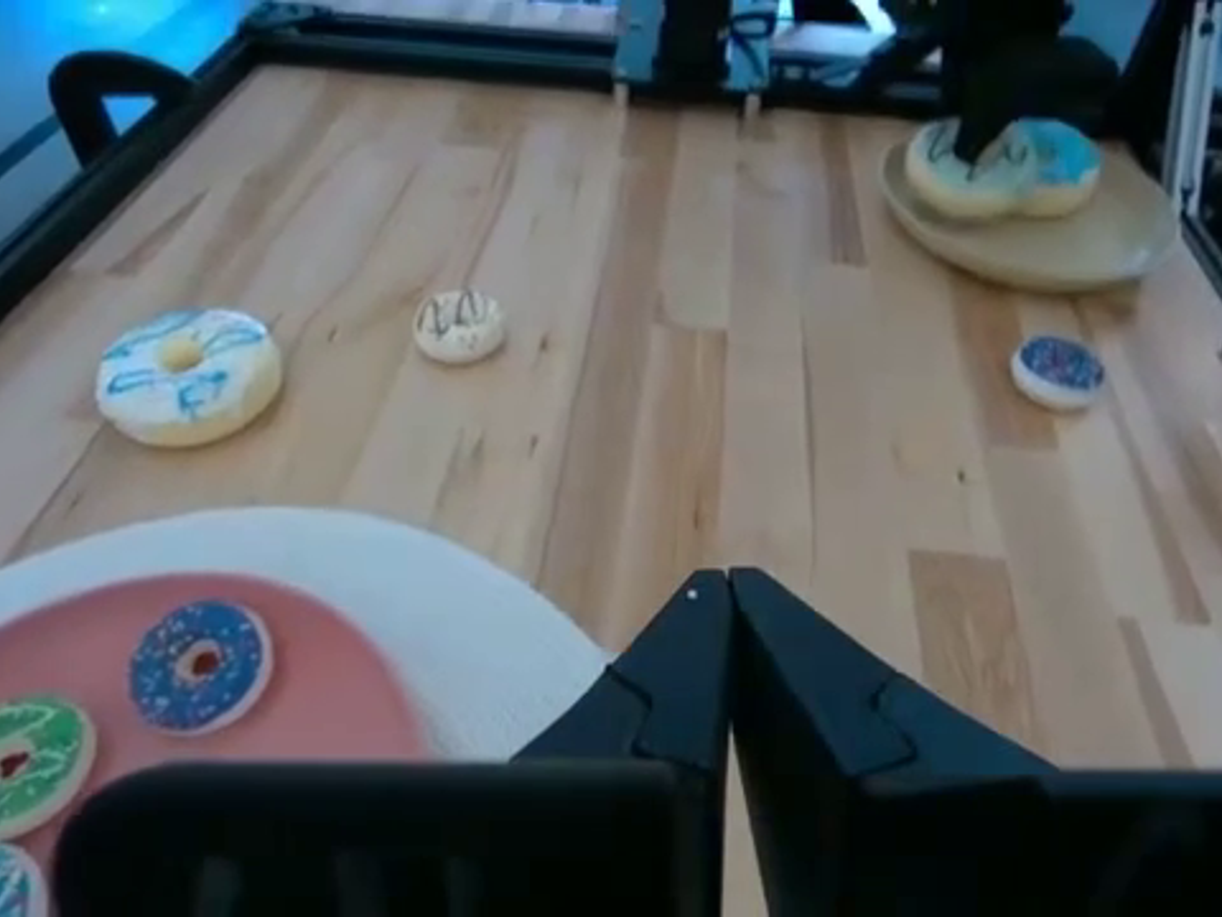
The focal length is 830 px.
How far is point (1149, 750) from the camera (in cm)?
31.9
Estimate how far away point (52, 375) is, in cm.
42.6
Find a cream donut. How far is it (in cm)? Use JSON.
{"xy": [189, 370], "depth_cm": 39.1}
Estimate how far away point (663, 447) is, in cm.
41.5
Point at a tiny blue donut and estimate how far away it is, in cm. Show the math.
Location: (202, 661)
Opposite edges: (131, 667), (271, 667)
Size in pixels = 271 - 131 = 140 px
Physical size ≈ 4.9 cm
Depth = focal length × physical size / size in pixels = 830 × 4.9 / 140 = 29.1 cm
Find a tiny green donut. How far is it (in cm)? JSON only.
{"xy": [8, 762], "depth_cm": 27.1}
